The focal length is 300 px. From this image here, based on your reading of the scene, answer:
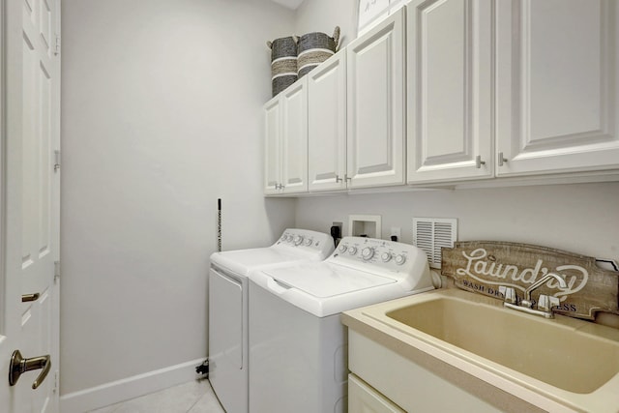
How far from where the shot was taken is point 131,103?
2020 mm

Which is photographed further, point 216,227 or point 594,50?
point 216,227

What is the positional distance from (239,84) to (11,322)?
214 centimetres

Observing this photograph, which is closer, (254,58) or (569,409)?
(569,409)

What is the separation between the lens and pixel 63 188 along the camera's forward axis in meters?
1.83

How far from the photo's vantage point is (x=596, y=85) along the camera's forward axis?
0.76m

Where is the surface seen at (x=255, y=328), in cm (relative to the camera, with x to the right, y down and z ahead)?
(-26, 59, 148)

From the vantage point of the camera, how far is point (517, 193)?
120 centimetres

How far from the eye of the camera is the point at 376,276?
144 centimetres

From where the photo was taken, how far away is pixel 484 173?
0.99 metres

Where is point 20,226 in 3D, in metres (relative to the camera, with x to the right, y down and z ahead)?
(-0.63, 0.04, 0.66)

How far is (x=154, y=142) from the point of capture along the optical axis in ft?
6.87

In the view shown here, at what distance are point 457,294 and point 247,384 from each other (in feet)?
3.72

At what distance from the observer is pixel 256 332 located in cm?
147

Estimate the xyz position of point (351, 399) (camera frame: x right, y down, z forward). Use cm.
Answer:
(15, 67, 106)

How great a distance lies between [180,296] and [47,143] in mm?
1225

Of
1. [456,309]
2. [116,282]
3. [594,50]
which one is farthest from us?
[116,282]

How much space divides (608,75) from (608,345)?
0.73 meters

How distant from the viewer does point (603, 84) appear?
75 cm

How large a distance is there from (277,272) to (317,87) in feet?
3.56

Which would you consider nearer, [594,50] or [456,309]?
[594,50]

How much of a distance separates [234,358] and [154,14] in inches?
90.2

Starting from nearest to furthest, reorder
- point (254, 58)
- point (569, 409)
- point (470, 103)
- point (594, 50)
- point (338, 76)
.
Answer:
point (569, 409), point (594, 50), point (470, 103), point (338, 76), point (254, 58)
